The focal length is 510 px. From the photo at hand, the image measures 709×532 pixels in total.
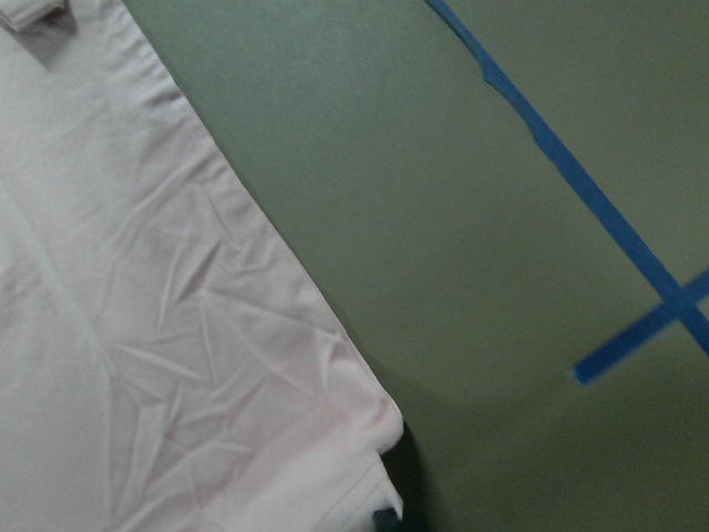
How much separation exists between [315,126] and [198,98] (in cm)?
6.8

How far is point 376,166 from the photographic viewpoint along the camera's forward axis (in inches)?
10.47

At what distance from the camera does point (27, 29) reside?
30.1cm

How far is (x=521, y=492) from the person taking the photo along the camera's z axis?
24.2 centimetres

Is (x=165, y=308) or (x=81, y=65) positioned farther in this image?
(x=81, y=65)

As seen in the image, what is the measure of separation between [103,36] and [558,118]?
0.840ft

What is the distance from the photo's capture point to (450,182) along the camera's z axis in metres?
0.260

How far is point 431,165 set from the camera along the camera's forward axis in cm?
26.2

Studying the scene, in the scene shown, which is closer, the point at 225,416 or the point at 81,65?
the point at 225,416

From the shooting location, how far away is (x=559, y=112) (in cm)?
25.7

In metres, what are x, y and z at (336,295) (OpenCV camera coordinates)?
(-0.010, 0.016, 0.262)

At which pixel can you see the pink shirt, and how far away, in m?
(167, 333), 0.271 m

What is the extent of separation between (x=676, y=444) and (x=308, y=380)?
175 mm

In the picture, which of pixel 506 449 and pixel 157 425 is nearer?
pixel 506 449

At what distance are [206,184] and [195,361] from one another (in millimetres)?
95

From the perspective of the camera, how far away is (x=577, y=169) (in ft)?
0.828

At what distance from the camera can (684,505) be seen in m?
0.232

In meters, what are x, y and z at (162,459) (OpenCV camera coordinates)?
(-0.100, 0.101, 0.264)
